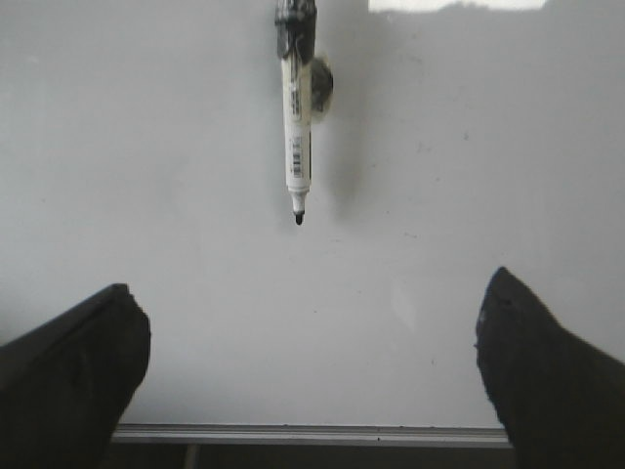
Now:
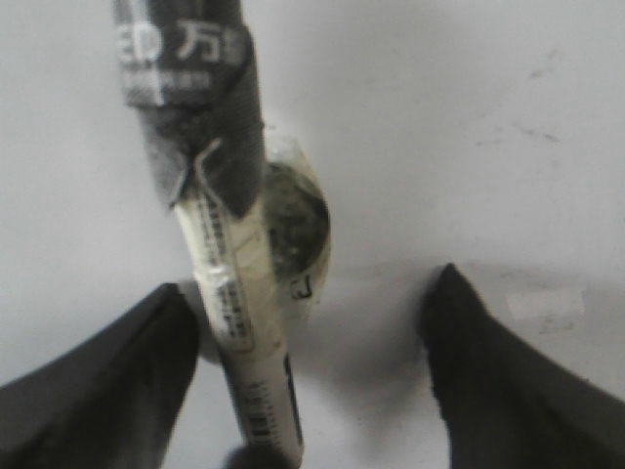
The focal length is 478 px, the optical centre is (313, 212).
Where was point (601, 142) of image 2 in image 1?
[440, 65]
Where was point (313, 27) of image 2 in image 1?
out of view
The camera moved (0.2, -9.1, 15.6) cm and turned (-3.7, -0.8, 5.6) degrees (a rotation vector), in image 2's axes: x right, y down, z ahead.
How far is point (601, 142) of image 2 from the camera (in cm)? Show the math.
Match in image 1: (440, 65)
Lens distortion: small
Corrected for the turn = (440, 65) rotated by (3.7, 0.8, -5.6) degrees = (433, 17)
Shift in x = 433 - 601 = -168 px
Pixels from centre = 433 - 313 = 120 px
Depth = (focal length * move right - pixels from centre * move ahead) / shift = (478 * 0.2 - 120 * 15.6) / (-168) = (95.6 - 1872) / (-168) = -1776.4 / (-168) = 10.6 cm
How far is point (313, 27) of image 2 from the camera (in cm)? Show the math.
Match in image 1: out of view, so can't triangulate
Depth by eye ~ 10.2 cm
